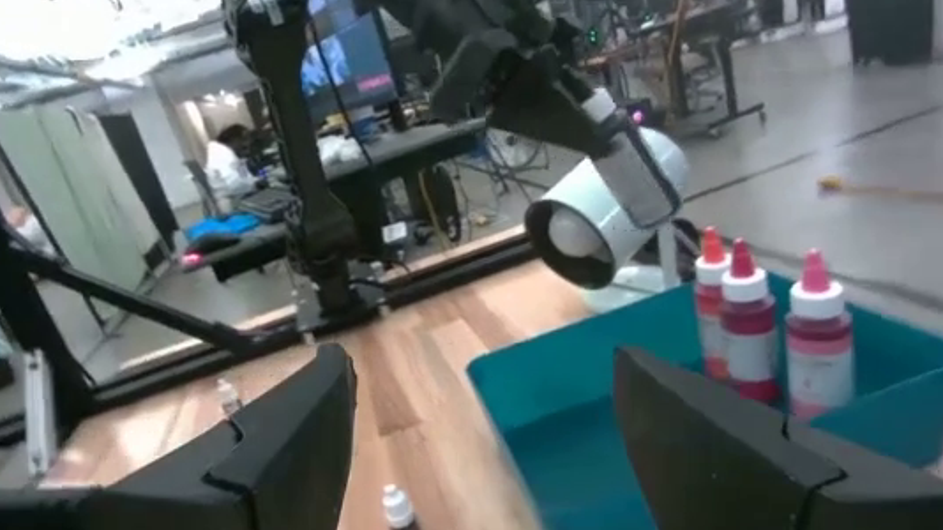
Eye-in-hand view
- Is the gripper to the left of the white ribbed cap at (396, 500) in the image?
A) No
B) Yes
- A) No
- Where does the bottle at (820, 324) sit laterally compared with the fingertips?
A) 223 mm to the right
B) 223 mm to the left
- A) 223 mm to the right
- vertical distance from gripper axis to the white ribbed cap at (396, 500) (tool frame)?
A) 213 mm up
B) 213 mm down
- B) 213 mm down
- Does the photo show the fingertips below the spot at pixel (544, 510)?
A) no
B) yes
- A) no
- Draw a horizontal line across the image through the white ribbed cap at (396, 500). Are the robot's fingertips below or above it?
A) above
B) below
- A) above
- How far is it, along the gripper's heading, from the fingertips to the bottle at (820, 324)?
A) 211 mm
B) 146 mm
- A) 211 mm
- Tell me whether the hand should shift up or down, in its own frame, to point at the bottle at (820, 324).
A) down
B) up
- A) down
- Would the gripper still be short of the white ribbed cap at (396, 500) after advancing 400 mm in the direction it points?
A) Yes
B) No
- B) No
